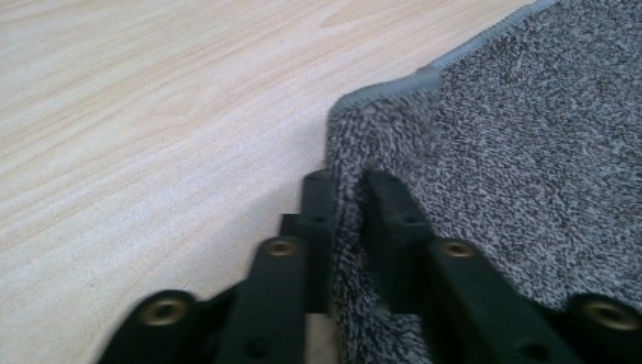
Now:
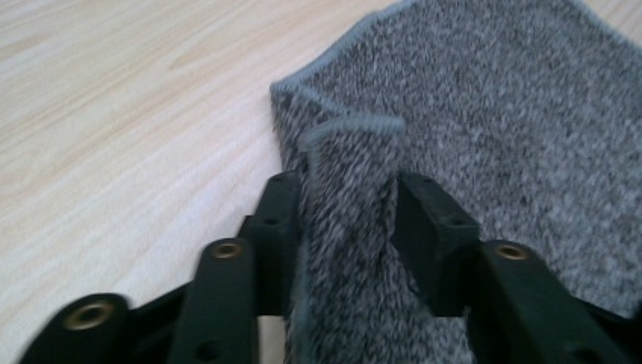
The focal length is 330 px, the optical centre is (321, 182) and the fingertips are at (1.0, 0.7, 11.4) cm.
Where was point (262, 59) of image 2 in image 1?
[411, 32]
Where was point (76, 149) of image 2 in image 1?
[235, 91]
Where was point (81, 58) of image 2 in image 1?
[235, 2]
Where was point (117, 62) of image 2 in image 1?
[270, 12]
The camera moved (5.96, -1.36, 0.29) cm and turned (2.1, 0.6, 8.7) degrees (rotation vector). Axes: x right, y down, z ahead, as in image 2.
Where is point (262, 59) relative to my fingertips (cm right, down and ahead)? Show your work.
Match in image 1: (411, 32)
Lens distortion: small
Corrected for the turn = (411, 32) rotated by (-2.1, -0.6, -8.7) degrees = (384, 35)
Disparity in x = 384 - 262 = 122 px
Pixels from centre = 384 - 321 = 63 px
Depth = (focal length · move right - pixels from centre · move ahead) / disparity = (330 · 5.96 - 63 · 0.29) / 122 = (1966.8 - 18.27) / 122 = 1948.53 / 122 = 16.0 cm
Right of the camera = (x - centre x) · depth / focal length = (262 - 321) · 16.0 / 330 = -2.9 cm
Down from the camera = (y - centre y) · depth / focal length = (59 - 182) · 16.0 / 330 = -6.0 cm
From the fingertips = (right, down, depth) - fingertips = (-2.9, -6.0, 16.0) - (1.0, 0.7, 11.4) = (-3.9, -6.7, 4.6) cm
Between the fingers? no
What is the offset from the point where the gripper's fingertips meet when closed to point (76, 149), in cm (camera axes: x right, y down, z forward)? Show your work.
Match in image 1: (235, 91)
Lens distortion: small
Corrected for the turn = (235, 91) rotated by (-2.1, -0.6, -8.7) degrees = (220, 118)
Disparity in x = 220 - 76 = 144 px
Pixels from centre = 220 - 321 = -101 px
Depth = (focal length · move right - pixels from centre · move ahead) / disparity = (330 · 5.96 - (-101) · 0.29) / 144 = (1966.8 - (-29.29)) / 144 = 1996.09 / 144 = 13.9 cm
Right of the camera = (x - centre x) · depth / focal length = (76 - 321) · 13.9 / 330 = -10.3 cm
Down from the camera = (y - centre y) · depth / focal length = (149 - 182) · 13.9 / 330 = -1.4 cm
From the fingertips = (right, down, depth) - fingertips = (-10.3, -1.4, 13.9) - (1.0, 0.7, 11.4) = (-11.3, -2.1, 2.5) cm
Between the fingers? no
